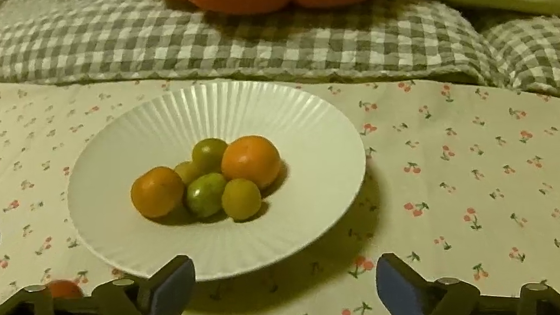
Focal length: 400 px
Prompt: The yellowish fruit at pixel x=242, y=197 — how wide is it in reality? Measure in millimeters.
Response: 26 millimeters

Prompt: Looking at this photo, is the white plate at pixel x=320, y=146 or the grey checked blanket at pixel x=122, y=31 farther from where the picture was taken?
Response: the grey checked blanket

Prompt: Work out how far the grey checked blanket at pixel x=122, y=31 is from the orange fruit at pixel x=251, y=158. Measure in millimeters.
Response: 310 millimeters

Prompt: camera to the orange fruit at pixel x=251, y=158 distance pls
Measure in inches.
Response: 10.9 inches

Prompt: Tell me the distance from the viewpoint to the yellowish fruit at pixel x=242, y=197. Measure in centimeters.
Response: 25.9 centimeters

